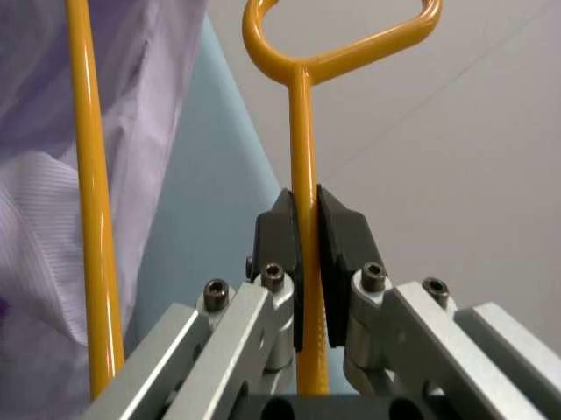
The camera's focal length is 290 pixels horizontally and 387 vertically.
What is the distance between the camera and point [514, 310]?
roughly 56.4 cm
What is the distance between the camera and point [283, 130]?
roughly 75.9 cm
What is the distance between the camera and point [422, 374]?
roughly 6.7 cm
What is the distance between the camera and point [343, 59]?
roughly 15.0 cm
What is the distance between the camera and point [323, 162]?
roughly 72.9 cm
